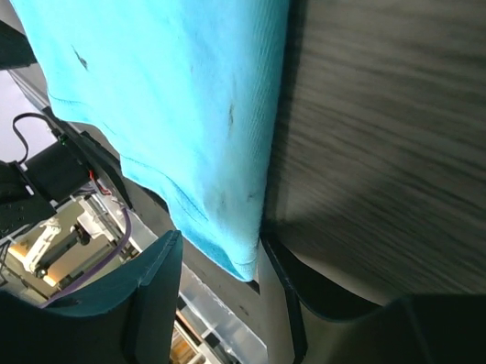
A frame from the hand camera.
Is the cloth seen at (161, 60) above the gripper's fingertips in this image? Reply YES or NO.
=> YES
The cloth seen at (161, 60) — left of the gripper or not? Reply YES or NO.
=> YES
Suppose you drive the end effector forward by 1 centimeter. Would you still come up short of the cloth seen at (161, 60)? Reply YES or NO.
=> YES
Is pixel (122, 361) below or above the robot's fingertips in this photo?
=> below
